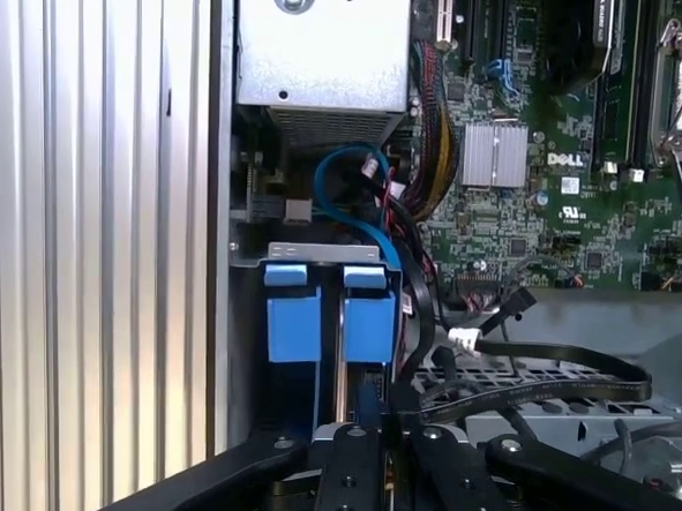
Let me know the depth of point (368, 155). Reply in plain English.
From the viewpoint of this photo, point (368, 155) is 23.7 centimeters away.
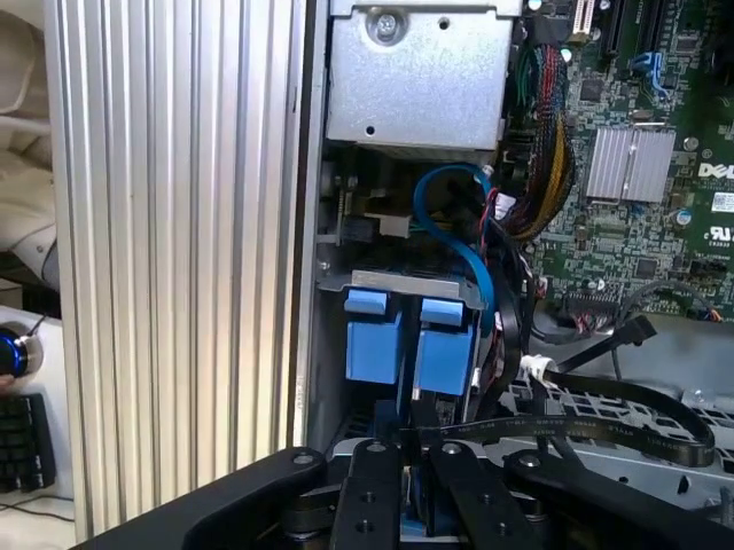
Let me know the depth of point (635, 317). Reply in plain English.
From the viewpoint of this photo, point (635, 317) is 27.1 centimeters away.
